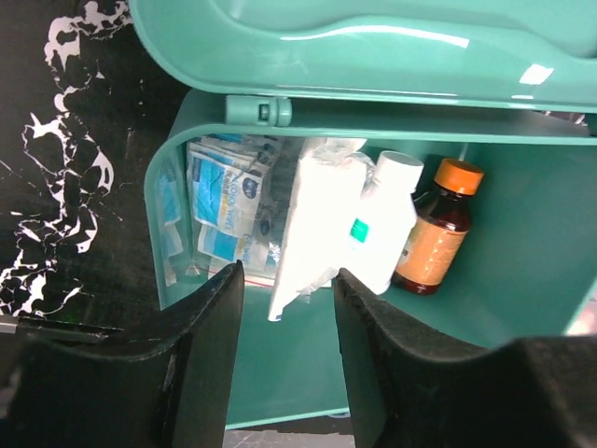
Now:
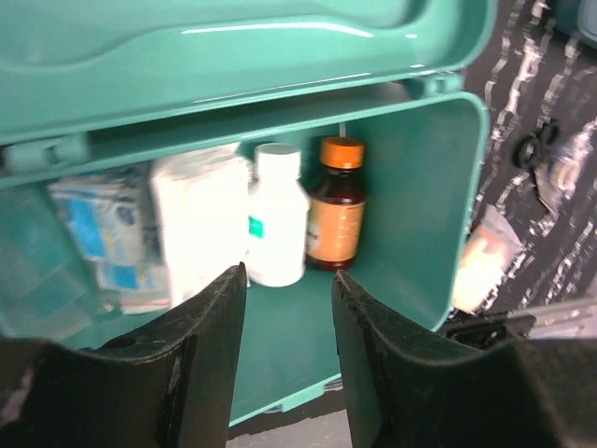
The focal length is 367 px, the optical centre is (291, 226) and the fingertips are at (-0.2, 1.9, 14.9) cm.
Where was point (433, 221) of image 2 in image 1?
[544, 267]
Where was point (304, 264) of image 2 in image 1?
[390, 279]
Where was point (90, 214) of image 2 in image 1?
[218, 178]
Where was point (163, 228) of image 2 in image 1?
[294, 207]
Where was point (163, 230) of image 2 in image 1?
[294, 209]
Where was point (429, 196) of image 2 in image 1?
[550, 241]
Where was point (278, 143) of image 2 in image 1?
[399, 152]
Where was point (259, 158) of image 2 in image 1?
[384, 163]
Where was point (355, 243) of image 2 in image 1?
[445, 270]
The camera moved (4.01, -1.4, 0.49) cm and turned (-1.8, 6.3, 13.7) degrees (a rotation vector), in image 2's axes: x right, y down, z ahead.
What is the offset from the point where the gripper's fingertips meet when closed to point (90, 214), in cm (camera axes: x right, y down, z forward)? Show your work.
In image 1: (218, 178)
Lens distortion: small
With the camera's turn undone = (218, 178) rotated by (1.8, -6.3, -13.7) degrees = (164, 189)
Shift in x = 164 − 90 = 74 px
Pixels from centre = 164 − 291 = -127 px
Depth = (focal length × move right − pixels from centre × move ahead) / shift = (367 × 4.01 − (-127) × 0.49) / 74 = (1471.67 − (-62.23)) / 74 = 1533.9 / 74 = 20.7 cm
Right of the camera = (x − centre x) × depth / focal length = (90 − 291) × 20.7 / 367 = -11.3 cm
Down from the camera = (y − centre y) × depth / focal length = (214 − 226) × 20.7 / 367 = -0.7 cm
Offset = (right, down, depth) − fingertips = (-11.3, -0.7, 20.7) − (-0.2, 1.9, 14.9) = (-11.1, -2.6, 5.8) cm
Between the fingers? no
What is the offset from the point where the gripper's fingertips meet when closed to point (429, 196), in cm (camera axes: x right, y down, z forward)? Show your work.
In image 1: (550, 241)
Lens distortion: small
With the camera's turn undone = (550, 241) rotated by (1.8, -6.3, -13.7) degrees = (490, 176)
Shift in x = 490 − 429 = 61 px
Pixels from centre = 490 − 291 = 199 px
Depth = (focal length × move right − pixels from centre × move ahead) / shift = (367 × 4.01 − 199 × 0.49) / 61 = (1471.67 − 97.51) / 61 = 1374.16 / 61 = 22.5 cm
Right of the camera = (x − centre x) × depth / focal length = (429 − 291) × 22.5 / 367 = 8.5 cm
Down from the camera = (y − centre y) × depth / focal length = (196 − 226) × 22.5 / 367 = -1.8 cm
Offset = (right, down, depth) − fingertips = (8.5, -1.8, 22.5) − (-0.2, 1.9, 14.9) = (8.7, -3.7, 7.6) cm
Between the fingers? no
